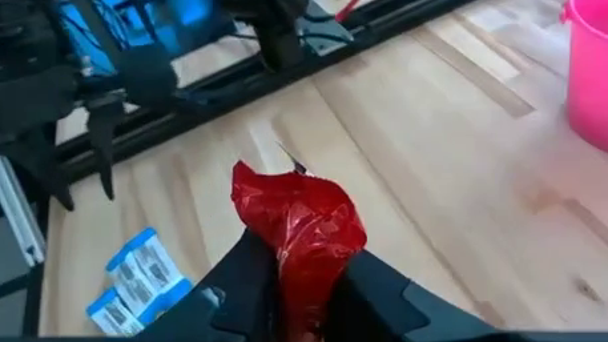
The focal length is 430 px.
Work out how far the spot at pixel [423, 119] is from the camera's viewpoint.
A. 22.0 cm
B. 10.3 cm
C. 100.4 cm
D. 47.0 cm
D

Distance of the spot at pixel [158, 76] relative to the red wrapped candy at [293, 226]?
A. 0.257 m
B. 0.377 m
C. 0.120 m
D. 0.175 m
A

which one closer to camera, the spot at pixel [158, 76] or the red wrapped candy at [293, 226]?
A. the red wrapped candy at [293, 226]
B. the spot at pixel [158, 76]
A

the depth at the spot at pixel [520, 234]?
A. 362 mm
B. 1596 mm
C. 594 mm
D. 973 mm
A

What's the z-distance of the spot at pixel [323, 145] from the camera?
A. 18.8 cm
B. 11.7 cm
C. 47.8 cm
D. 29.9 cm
C

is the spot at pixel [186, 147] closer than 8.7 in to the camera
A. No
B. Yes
A

